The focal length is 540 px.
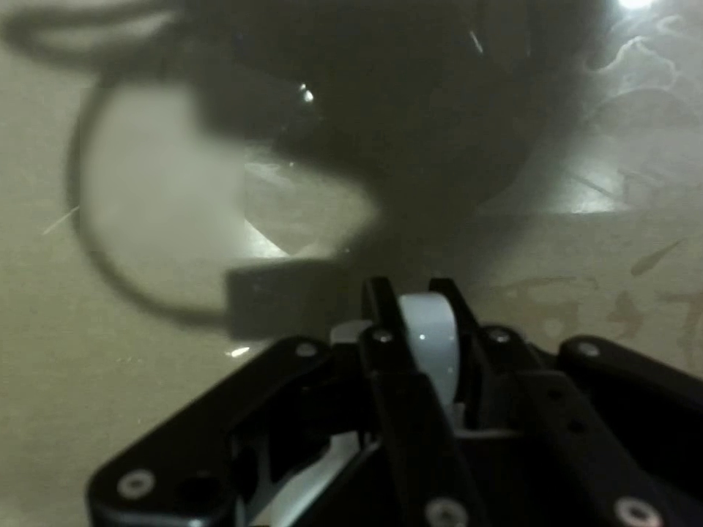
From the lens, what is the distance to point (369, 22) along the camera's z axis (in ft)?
0.53

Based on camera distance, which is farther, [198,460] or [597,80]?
[597,80]

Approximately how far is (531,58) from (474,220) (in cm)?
5.3

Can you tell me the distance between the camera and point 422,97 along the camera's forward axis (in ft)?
0.56

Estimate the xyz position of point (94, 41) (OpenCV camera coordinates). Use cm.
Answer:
(-7.7, -6.7, 15.6)

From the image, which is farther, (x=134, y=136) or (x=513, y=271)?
(x=513, y=271)

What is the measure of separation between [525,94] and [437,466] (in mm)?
133

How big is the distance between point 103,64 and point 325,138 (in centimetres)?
7.1

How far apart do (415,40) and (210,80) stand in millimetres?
64

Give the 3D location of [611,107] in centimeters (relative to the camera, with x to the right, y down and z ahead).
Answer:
(8.3, -5.0, 17.8)

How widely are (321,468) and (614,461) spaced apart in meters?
0.15

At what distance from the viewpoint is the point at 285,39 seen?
0.529ft

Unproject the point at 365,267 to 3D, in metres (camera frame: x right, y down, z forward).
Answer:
(0.005, 0.001, 0.191)

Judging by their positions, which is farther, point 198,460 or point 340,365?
point 340,365

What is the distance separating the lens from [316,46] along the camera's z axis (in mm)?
163

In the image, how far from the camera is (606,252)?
0.646 ft

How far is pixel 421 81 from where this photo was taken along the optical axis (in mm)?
169

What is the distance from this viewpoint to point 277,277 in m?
0.19

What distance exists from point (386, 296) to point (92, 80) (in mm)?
111

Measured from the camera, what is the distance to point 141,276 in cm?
18.5

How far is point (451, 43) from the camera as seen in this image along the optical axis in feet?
0.55

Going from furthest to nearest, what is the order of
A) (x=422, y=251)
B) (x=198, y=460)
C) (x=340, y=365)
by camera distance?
(x=422, y=251)
(x=340, y=365)
(x=198, y=460)

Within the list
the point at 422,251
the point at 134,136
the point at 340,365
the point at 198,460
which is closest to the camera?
the point at 198,460
